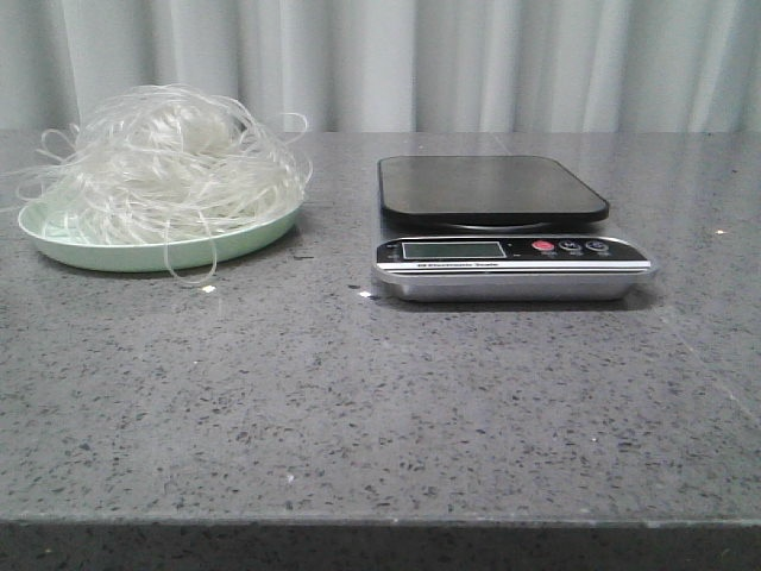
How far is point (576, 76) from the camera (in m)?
0.79
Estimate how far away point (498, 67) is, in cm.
73.2
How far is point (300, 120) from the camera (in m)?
0.76
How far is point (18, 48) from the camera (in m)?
0.76
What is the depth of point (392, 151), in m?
0.77
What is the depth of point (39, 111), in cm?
79.4
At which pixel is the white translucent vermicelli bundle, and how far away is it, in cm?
(162, 164), 34.3 cm
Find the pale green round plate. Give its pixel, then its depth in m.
(136, 236), 0.344 m
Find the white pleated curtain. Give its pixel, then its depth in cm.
(351, 67), 80.4 cm
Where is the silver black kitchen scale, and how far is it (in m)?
(484, 228), 0.343 m
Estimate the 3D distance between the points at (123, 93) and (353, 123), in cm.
30.2
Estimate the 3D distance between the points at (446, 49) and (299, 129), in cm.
23.4
